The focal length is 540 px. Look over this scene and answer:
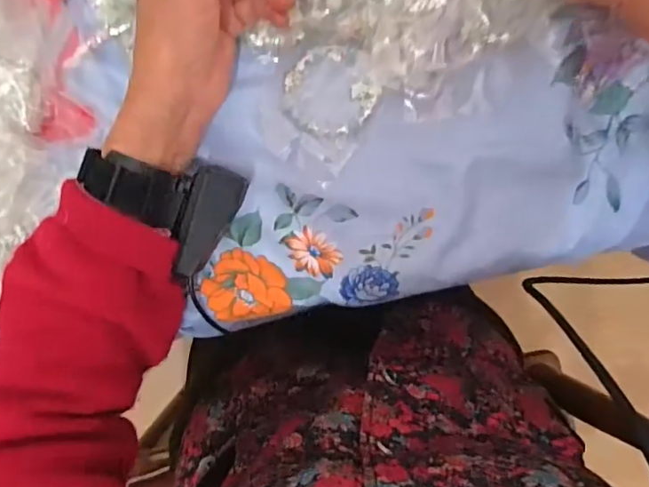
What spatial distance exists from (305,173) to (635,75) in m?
0.222

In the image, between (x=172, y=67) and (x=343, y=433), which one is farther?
(x=343, y=433)

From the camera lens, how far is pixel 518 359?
1.855ft

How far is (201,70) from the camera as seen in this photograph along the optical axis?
30.3 centimetres

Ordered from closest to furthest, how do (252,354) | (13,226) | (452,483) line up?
(452,483) → (13,226) → (252,354)

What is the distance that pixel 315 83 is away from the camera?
1.195 ft

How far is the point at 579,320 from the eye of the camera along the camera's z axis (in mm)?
1125

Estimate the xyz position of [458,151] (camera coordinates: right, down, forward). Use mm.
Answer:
(86, -59, 368)

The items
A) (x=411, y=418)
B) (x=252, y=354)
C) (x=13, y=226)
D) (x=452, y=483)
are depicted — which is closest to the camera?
(x=452, y=483)

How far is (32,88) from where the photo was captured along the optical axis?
334 millimetres

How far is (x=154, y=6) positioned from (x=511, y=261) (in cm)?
27.1

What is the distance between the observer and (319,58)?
364 millimetres

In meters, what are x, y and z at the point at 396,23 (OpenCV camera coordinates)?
(0.042, -0.132, 0.343)

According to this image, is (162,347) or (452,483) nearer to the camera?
(452,483)

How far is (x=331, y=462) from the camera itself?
0.987ft

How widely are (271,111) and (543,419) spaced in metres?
0.300

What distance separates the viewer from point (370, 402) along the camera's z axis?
37.4 centimetres

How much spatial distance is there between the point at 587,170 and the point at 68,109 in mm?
337

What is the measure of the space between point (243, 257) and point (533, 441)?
0.784ft

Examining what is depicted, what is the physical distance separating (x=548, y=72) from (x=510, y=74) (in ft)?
0.079

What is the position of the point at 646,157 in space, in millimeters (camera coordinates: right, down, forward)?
(204, -53, 372)

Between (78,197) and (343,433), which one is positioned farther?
(343,433)

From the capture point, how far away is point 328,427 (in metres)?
0.355
